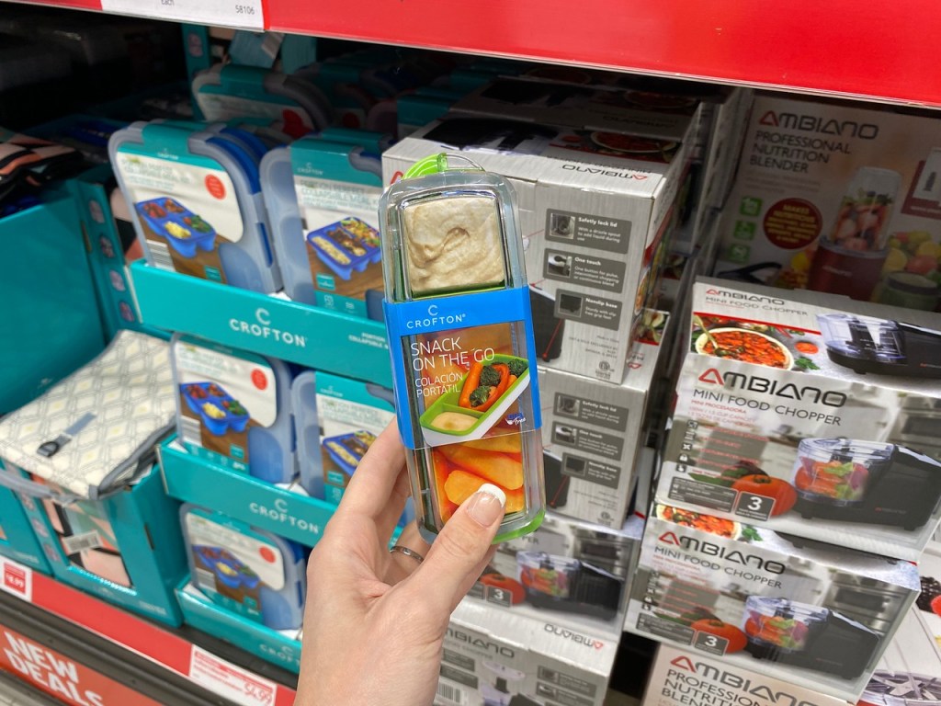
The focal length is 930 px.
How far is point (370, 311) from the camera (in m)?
0.703
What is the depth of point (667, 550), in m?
0.639
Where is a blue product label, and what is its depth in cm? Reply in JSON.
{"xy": [464, 366], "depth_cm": 48.7}
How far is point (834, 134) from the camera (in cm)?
67.8
